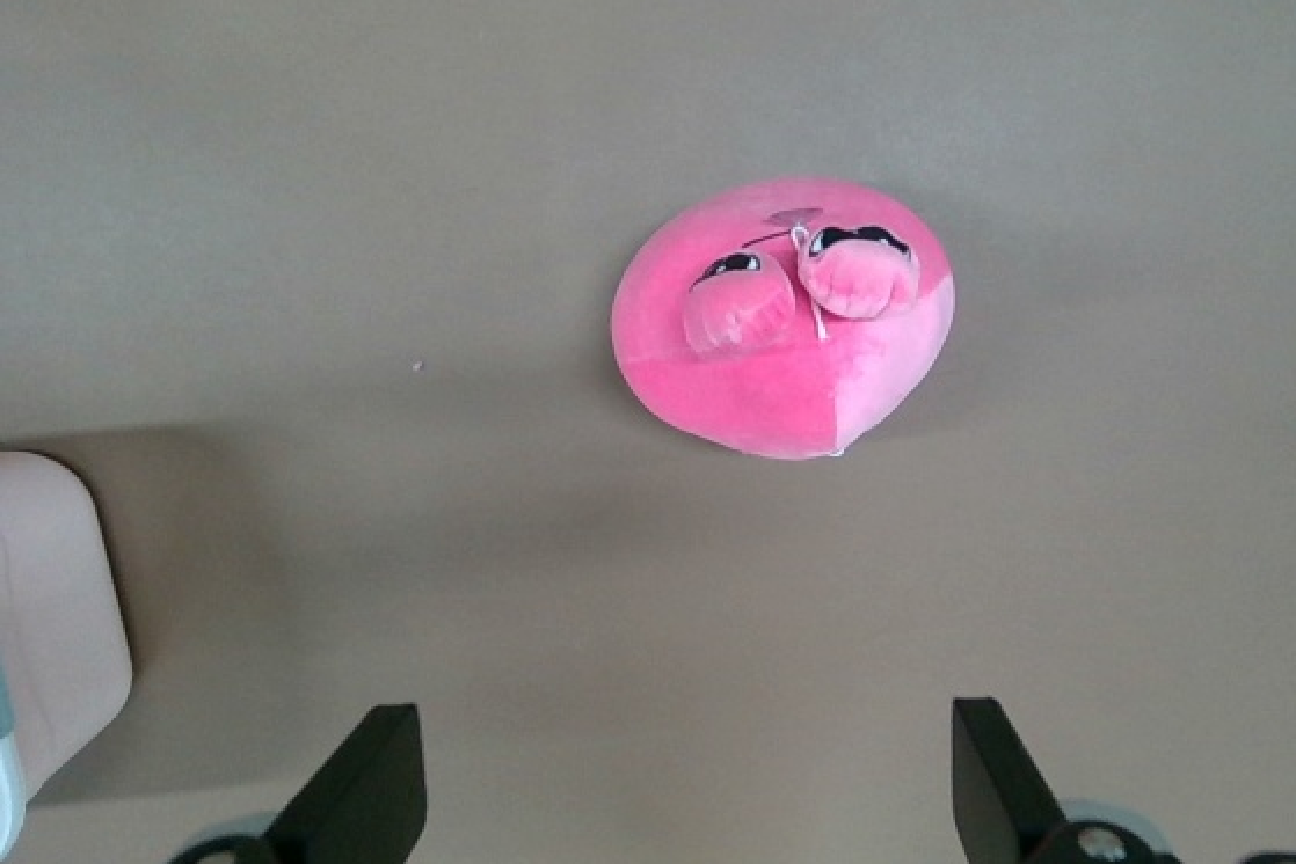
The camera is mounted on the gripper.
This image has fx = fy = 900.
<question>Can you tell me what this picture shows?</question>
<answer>A round pink plush toy with puffy cheeks and black-and-white eyes lies on a plain greyish-brown surface, with a pale rounded object at the left edge and two dark gripper fingers at the bottom.</answer>
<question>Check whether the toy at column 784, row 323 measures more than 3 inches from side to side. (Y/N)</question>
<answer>Y.</answer>
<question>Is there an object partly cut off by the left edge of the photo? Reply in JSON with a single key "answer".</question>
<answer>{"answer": "yes"}</answer>
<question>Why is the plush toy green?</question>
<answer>The plush toy isn't green; it's pink.</answer>
